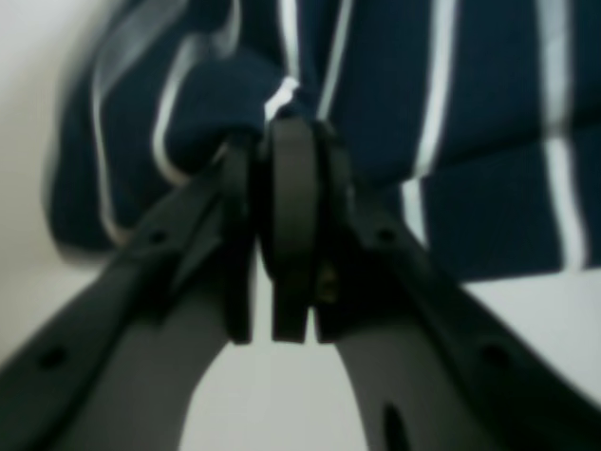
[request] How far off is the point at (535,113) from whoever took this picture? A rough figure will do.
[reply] Approximately 17 cm.
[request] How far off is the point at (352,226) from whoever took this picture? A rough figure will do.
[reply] Approximately 9 cm.
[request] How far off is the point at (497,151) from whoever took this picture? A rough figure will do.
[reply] Approximately 17 cm.
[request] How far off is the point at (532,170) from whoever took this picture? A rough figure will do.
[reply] Approximately 17 cm.
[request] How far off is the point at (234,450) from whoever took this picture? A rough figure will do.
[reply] Approximately 22 cm.
